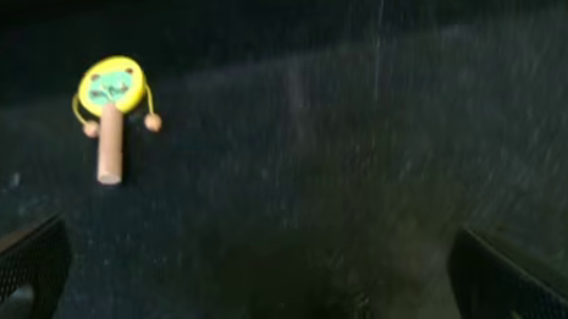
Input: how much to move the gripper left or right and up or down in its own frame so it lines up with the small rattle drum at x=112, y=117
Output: left 107 mm, down 70 mm
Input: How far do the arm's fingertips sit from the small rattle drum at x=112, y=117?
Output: 213 mm
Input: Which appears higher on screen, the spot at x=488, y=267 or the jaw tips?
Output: the jaw tips
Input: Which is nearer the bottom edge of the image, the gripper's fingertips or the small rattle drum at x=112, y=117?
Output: the gripper's fingertips
